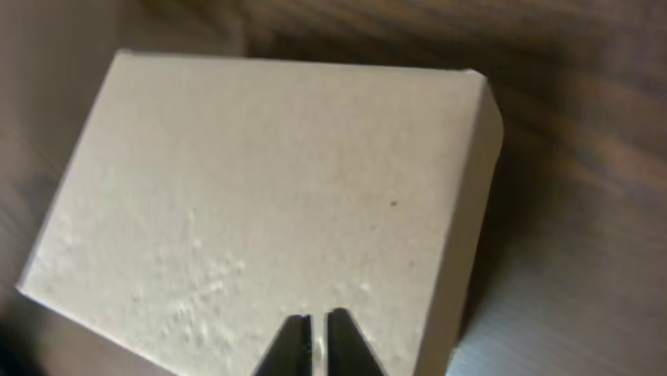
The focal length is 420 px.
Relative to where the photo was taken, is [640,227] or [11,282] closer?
[640,227]

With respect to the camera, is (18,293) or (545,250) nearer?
(545,250)

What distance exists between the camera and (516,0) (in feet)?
0.776

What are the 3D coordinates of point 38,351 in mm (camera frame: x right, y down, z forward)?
(-305, 169, 419)

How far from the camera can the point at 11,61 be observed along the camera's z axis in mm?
447

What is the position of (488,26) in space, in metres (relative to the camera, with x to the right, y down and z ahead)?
(0.088, -0.092, 0.243)

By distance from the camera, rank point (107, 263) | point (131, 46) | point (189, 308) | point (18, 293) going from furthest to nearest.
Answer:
point (18, 293) > point (131, 46) > point (107, 263) > point (189, 308)

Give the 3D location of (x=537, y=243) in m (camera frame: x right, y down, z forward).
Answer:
(0.110, 0.030, 0.230)

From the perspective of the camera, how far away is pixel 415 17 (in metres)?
0.260

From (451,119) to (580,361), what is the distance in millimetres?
160

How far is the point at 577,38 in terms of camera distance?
0.224 m

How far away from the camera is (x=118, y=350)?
1.206ft

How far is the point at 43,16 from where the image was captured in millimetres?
423

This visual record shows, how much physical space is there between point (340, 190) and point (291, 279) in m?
0.038

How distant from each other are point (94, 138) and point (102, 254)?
0.212ft

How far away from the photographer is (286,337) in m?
0.078

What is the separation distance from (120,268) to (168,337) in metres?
0.043

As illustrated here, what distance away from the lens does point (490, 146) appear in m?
0.182

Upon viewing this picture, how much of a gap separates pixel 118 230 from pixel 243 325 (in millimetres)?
82

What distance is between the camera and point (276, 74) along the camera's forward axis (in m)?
0.183

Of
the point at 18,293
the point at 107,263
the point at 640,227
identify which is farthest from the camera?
the point at 18,293

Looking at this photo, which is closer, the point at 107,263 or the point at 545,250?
the point at 107,263

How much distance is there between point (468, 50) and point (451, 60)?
11 millimetres
